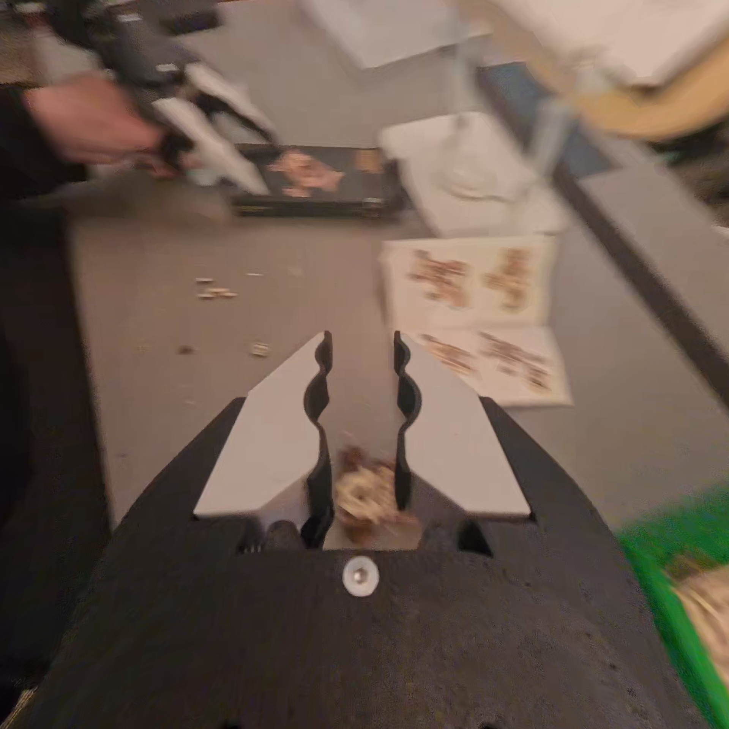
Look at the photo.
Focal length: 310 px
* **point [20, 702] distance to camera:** 28.0 centimetres.
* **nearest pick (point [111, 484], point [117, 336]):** Point [111, 484].
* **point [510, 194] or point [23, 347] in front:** Point [23, 347].
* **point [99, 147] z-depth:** 29.9 centimetres.
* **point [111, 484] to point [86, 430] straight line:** 5.5 centimetres.
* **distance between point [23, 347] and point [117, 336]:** 8.1 centimetres.
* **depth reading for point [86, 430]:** 26.8 centimetres.
